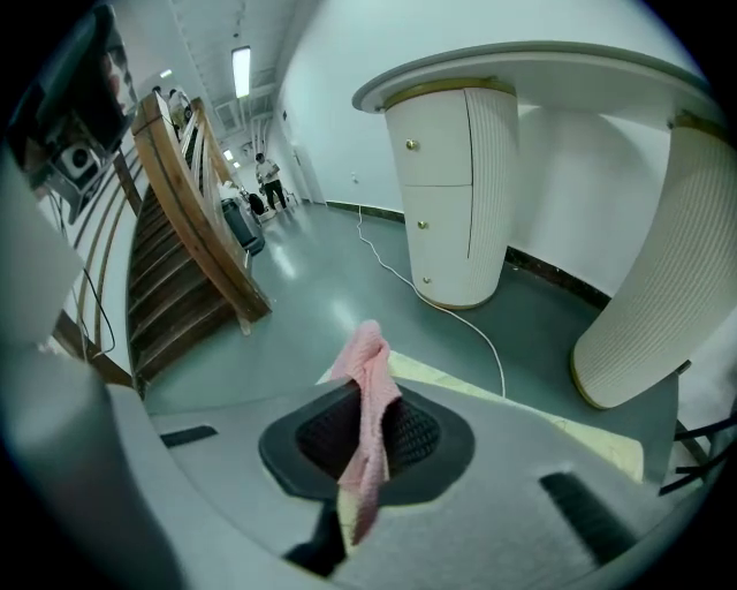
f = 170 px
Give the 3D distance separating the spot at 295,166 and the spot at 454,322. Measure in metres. ~4.28m
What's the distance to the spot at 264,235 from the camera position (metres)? ~2.52m
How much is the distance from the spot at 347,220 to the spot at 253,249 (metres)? ~1.20m
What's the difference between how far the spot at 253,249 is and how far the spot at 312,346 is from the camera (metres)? ~1.14m
